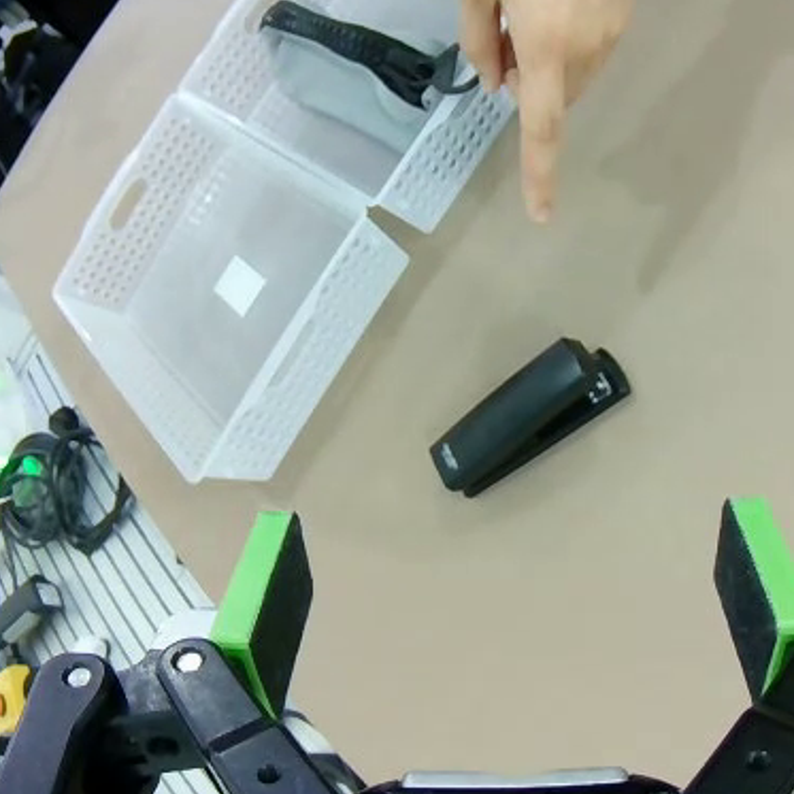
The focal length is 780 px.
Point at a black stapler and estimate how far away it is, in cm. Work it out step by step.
Location: (569, 384)
Opposite edges: (438, 471), (612, 355)
Size in pixels = √((612 − 438)² + (471 − 355)²) = 209 px
Real size ≈ 12.1 cm
Depth = focal length × real size / size in pixels = 780 × 12.1 / 209 = 45.2 cm
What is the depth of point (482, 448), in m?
0.430
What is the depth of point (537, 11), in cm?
34.0
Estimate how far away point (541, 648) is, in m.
0.414
